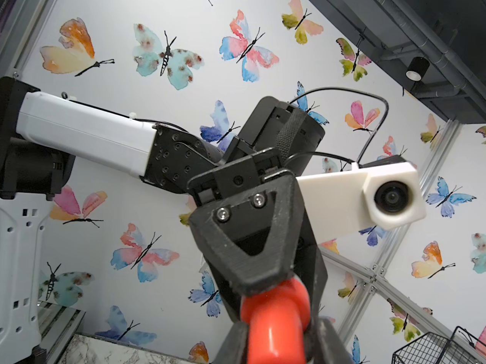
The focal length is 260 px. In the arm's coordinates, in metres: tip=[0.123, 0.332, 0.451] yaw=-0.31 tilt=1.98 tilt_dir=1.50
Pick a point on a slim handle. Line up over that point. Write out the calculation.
Slim handle: pixel (275, 355)
Going straight down, the gripper lands at: (276, 336)
Gap right in the image ≈ -0.004 m
Gap up in the image ≈ -0.024 m
Image right, in the arm's axes = (cos(yaw), sin(yaw)) = (cos(-0.31), sin(-0.31)) = (0.952, -0.305)
Image up, in the arm's axes = (-sin(yaw), cos(yaw)) = (0.305, 0.952)
Move = gap right * image right + gap up * image up = -0.004 * (0.952, -0.305) + (-0.024) * (0.305, 0.952) = (-0.011, -0.022) m
Target = tip + move = (0.123, 0.332) + (-0.011, -0.022) = (0.112, 0.310) m
Length of the move = sqrt((-0.011)^2 + (-0.022)^2) = 0.025 m
Already lined up (within 0.02 m)? 0.025 >= 0.02, so no
